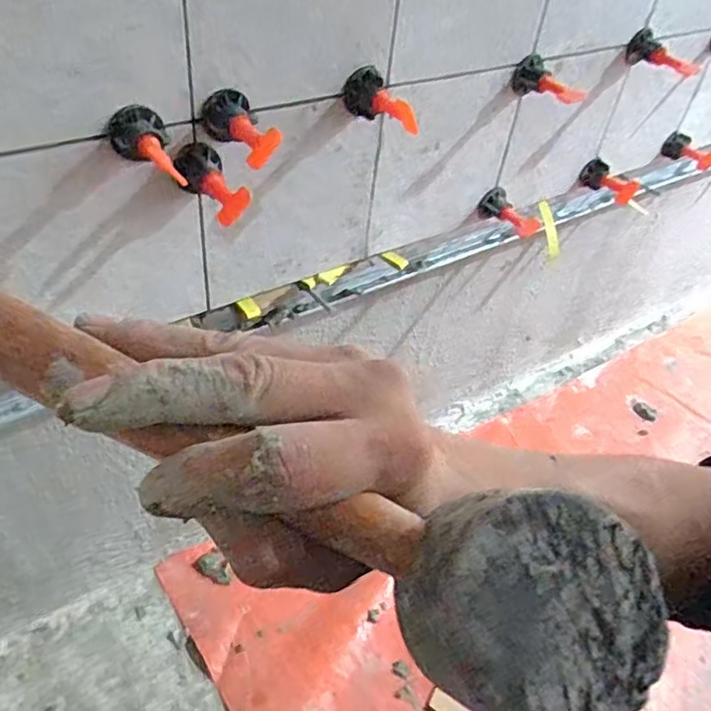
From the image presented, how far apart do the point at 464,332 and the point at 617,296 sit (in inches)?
14.89

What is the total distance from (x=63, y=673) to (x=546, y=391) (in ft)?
2.468

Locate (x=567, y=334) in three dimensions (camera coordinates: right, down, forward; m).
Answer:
(0.338, -0.034, 0.995)

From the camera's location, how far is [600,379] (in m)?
1.035

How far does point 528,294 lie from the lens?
83.3cm

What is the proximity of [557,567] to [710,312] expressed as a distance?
1.199 metres

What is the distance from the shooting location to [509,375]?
37.56 inches

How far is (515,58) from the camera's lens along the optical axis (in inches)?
20.12

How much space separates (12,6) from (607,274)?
0.858m

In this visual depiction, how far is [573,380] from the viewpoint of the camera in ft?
3.382

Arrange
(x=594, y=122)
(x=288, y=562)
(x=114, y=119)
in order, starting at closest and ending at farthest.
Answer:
1. (x=288, y=562)
2. (x=114, y=119)
3. (x=594, y=122)

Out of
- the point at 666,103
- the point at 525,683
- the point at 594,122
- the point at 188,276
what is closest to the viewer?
the point at 525,683

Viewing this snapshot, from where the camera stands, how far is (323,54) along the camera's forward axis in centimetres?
40.9

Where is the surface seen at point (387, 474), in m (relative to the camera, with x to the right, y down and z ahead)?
(0.009, 0.036, 0.187)

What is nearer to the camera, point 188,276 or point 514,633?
point 514,633

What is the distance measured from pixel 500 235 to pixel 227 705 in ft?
1.849

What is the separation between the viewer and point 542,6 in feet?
1.641

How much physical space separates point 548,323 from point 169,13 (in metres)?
0.727

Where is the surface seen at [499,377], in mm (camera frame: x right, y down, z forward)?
(216, 34, 940)

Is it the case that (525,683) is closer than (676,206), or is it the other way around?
(525,683)

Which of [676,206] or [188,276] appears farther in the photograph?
[676,206]

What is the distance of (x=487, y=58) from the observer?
0.492 meters

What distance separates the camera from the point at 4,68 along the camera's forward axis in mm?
311
